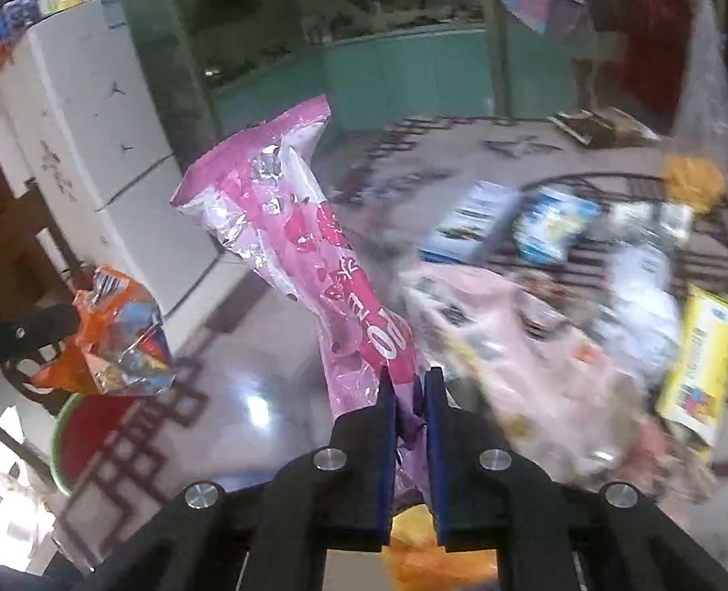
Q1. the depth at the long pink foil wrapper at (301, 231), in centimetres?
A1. 14 centimetres

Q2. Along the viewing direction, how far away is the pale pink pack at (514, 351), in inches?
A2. 8 inches

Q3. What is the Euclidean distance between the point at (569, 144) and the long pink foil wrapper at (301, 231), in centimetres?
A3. 59 centimetres

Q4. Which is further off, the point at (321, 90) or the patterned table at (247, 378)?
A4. the point at (321, 90)

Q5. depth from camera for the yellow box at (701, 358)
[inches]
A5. 8 inches

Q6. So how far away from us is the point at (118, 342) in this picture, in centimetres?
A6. 19 centimetres

